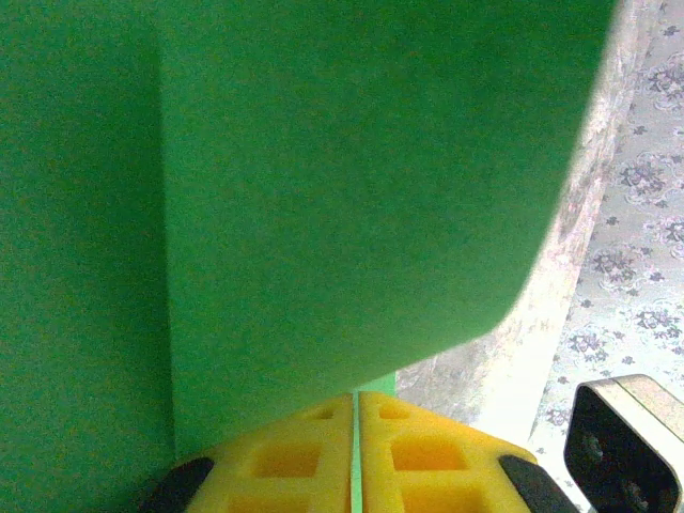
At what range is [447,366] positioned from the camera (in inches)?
6.44

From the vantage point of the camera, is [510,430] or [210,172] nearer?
[210,172]

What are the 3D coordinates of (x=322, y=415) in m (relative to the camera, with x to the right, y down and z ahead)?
(-0.005, 0.030, 0.079)

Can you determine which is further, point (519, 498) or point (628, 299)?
point (628, 299)

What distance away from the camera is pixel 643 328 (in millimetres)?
537

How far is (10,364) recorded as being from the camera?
0.042 m

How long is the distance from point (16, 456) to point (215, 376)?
0.080 feet

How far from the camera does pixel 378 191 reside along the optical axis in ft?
0.207

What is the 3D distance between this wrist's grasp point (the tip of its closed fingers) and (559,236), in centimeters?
26.2

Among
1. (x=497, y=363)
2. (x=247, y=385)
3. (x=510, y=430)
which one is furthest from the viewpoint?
(x=510, y=430)

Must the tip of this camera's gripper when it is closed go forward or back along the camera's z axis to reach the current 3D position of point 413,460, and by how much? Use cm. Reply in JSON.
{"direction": "back", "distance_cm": 2.2}

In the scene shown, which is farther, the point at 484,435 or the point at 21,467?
the point at 484,435

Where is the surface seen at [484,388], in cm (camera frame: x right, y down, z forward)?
(7.7, 7.4, 23.5)

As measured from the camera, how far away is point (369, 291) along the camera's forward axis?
7.2cm

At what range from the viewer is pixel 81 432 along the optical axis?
1.99 inches

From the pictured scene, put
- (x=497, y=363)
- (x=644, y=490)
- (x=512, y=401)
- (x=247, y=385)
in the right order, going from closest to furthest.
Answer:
1. (x=247, y=385)
2. (x=644, y=490)
3. (x=497, y=363)
4. (x=512, y=401)

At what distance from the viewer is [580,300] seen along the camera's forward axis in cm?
57.6

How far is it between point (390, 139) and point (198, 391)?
0.047 m

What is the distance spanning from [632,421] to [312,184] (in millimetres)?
123

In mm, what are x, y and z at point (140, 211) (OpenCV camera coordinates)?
(-24, -5, 49)

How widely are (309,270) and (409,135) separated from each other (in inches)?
0.99

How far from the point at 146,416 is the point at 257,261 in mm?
26

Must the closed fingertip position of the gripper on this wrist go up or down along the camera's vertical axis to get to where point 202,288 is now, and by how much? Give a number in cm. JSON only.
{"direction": "up", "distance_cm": 3.1}

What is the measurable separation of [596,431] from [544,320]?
238 millimetres

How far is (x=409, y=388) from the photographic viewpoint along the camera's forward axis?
0.453 feet

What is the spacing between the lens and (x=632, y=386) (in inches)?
5.27

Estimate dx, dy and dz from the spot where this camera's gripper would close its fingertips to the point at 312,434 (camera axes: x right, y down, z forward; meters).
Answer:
(-0.007, -0.005, -0.022)
